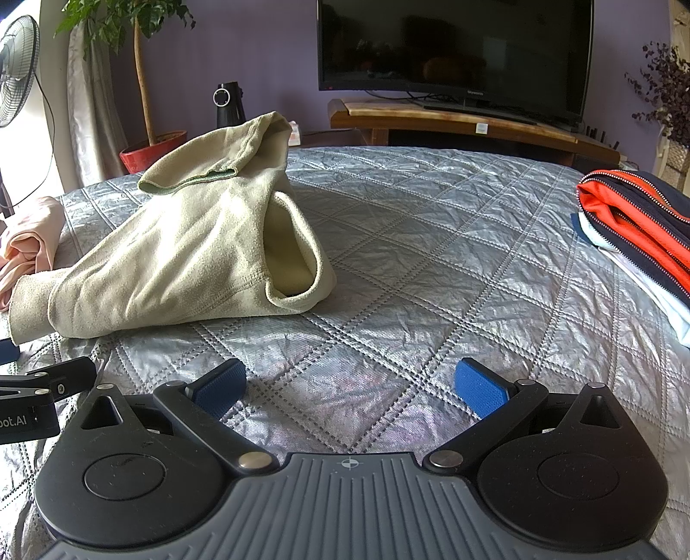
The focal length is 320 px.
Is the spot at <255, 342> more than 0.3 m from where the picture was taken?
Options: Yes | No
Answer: No
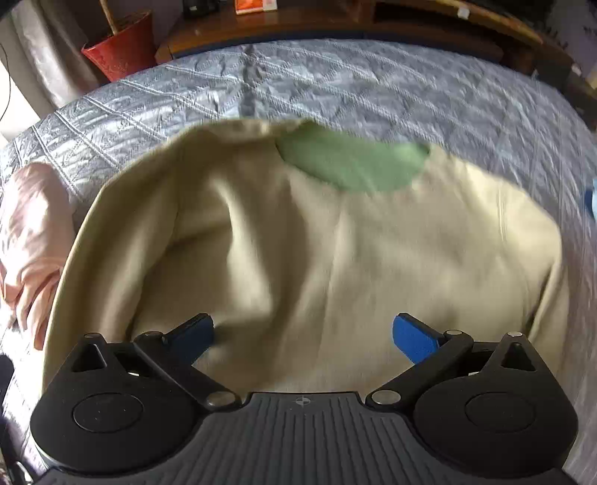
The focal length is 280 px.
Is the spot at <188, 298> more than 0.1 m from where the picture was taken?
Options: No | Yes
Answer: Yes
